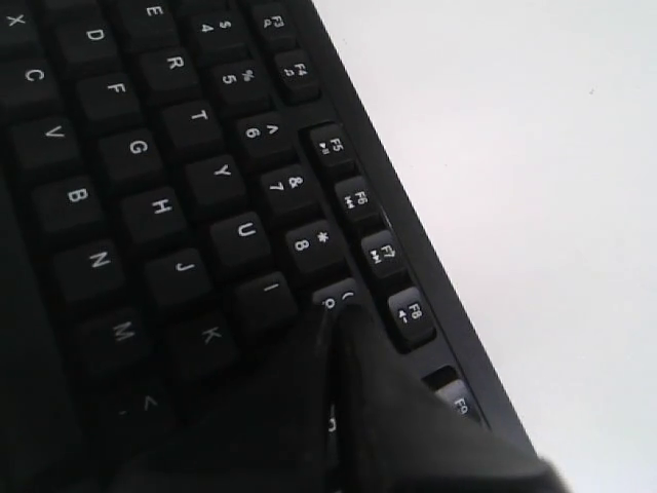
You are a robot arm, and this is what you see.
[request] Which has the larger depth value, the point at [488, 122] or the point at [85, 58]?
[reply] The point at [488, 122] is farther.
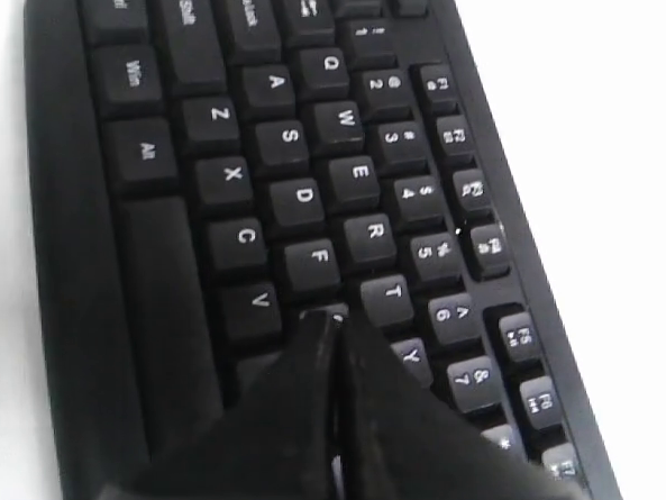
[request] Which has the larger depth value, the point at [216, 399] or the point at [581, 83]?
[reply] The point at [581, 83] is farther.
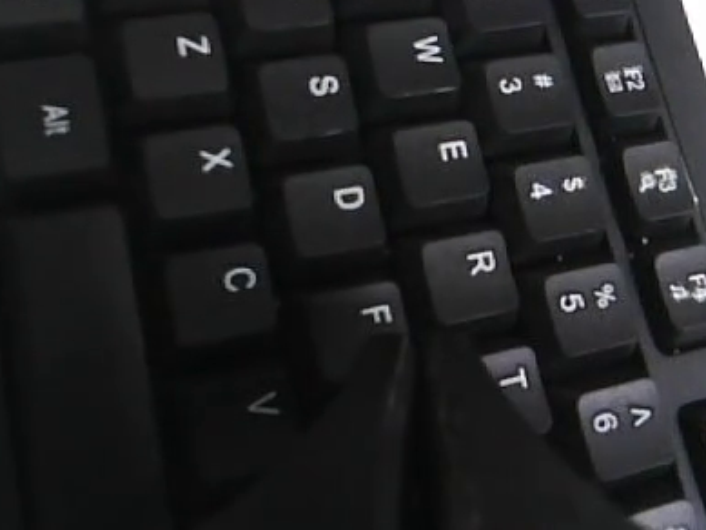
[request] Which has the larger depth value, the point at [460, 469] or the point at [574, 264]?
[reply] The point at [574, 264] is farther.
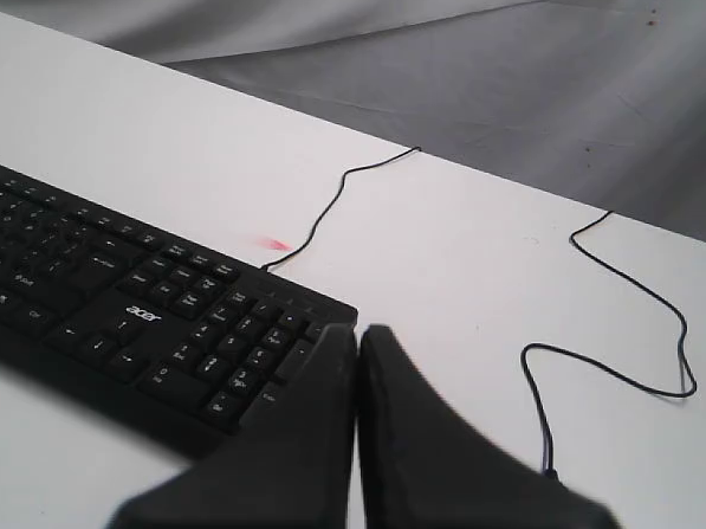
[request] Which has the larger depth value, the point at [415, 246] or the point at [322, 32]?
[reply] The point at [322, 32] is farther.
